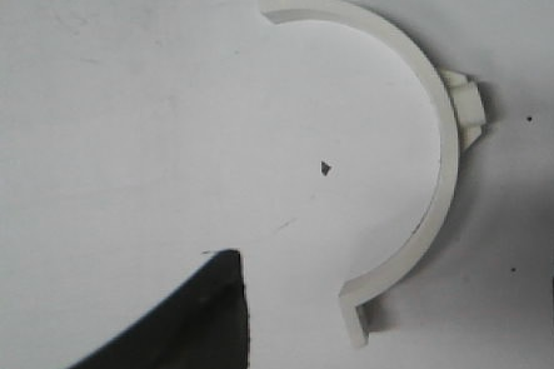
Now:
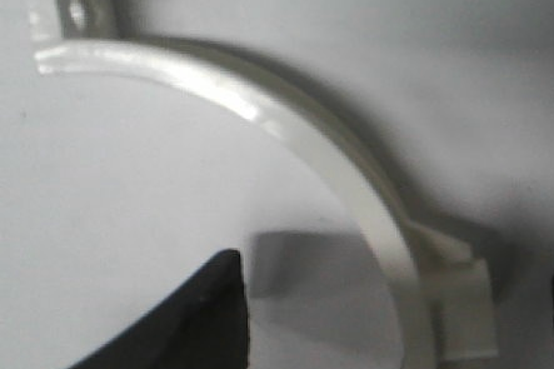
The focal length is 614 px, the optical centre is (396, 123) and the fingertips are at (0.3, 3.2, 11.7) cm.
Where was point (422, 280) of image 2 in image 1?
[446, 94]
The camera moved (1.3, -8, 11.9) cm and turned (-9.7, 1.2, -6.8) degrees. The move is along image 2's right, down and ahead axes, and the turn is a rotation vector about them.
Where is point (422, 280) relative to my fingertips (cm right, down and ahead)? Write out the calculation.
Same point in image 1: (446, 94)
Lens distortion: small
With the camera's turn undone = (446, 94) rotated by (9.7, -1.2, 6.8) degrees = (443, -6)
Disparity in y = -6 - 280 = -286 px
Pixels from centre = -6 - 123 = -129 px
Depth = (focal length * move down - pixels from centre * move ahead) / disparity = (614 * (-8) - (-129) * 11.9) / (-286) = (-4912 - (-1535.1)) / (-286) = -3376.9 / (-286) = 11.8 cm
Right of the camera = (x - centre x) * depth / focal length = (422 - 396) * 11.8 / 614 = 0.5 cm
Down from the camera = (y - centre y) * depth / focal length = (280 - 123) * 11.8 / 614 = 3.0 cm
From the fingertips = (right, down, depth) - fingertips = (0.5, 3.0, 11.8) - (0.3, 3.2, 11.7) = (0.2, -0.2, 0.1) cm
Would closing now pinch that exact spot? yes
